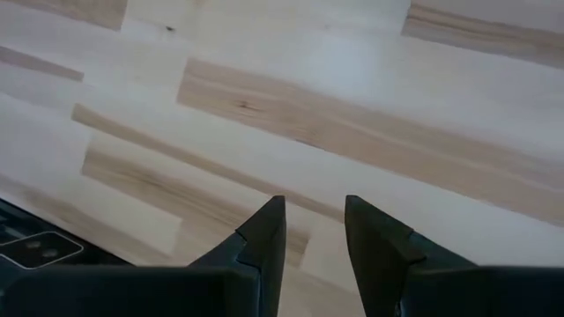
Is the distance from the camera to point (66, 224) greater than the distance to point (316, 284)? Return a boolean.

true

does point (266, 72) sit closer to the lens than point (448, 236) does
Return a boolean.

false

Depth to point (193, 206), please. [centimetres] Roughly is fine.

23 cm

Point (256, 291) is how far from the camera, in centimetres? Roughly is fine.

6 cm

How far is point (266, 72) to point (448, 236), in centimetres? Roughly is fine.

17 cm

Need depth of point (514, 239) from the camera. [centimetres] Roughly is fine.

18 cm

